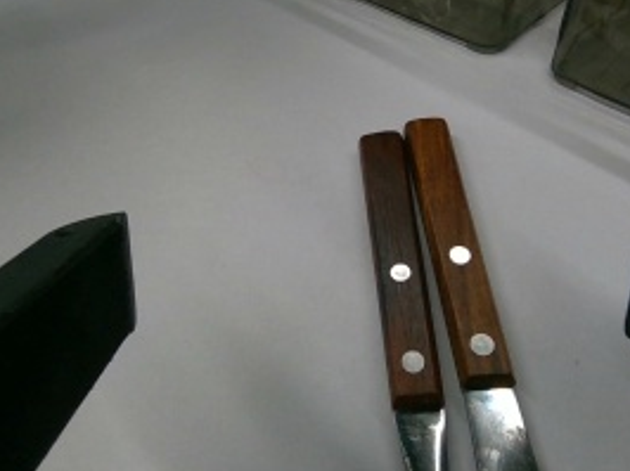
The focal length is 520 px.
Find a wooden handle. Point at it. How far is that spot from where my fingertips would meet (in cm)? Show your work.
Where the fingertips would meet: pixel (367, 221), depth ≈ 11.2 cm
Wooden handle: pixel (408, 334), depth ≈ 13.3 cm
Forward = object depth − fingertip depth = 13.3 − 11.2 = 2.1 cm
Right of the fingertips ≈ 1.2 cm
Down from the fingertips ≈ 3.1 cm
Distance = √(forward² + right² + down²) = √(2.1² + 1.2² + 3.1²) = 3.9 cm
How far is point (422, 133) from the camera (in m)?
0.179
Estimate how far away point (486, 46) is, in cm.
22.0
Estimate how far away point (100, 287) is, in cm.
8.0
